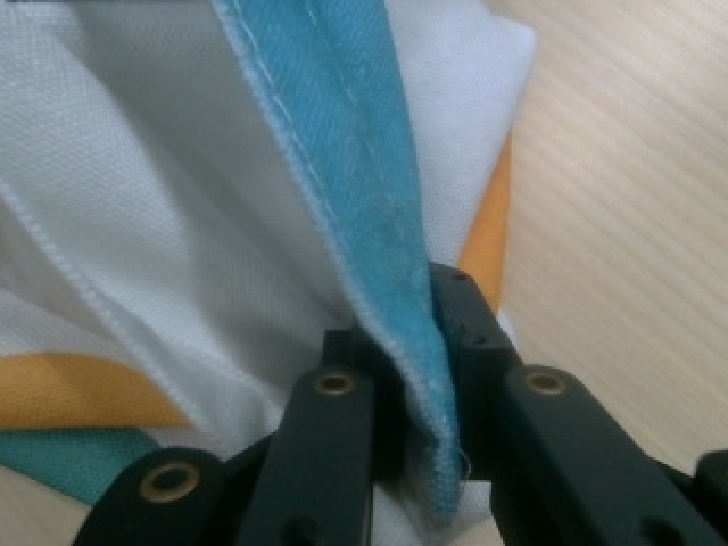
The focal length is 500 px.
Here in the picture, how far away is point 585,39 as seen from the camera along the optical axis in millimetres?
177

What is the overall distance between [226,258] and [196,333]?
0.052 ft

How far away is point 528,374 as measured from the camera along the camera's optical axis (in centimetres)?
7.2

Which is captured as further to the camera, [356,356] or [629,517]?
[356,356]

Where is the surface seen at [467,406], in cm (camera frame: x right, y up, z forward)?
(1.6, -2.1, 7.6)

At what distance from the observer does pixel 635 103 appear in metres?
0.166

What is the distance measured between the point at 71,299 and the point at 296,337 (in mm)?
42

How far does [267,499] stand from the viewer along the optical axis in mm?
51

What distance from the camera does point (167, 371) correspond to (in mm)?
88

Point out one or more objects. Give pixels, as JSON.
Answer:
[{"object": "cloth", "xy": [371, 217]}]

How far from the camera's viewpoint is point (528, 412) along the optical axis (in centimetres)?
6.4

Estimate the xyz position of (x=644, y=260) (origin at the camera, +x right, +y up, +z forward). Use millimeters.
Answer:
(79, 3, 138)

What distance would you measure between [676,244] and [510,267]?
55 millimetres

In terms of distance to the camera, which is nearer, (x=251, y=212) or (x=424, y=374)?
(x=424, y=374)

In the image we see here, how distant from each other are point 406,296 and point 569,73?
0.124m

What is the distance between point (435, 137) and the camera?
0.432ft

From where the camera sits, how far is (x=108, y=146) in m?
0.094

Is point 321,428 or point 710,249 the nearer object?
point 321,428
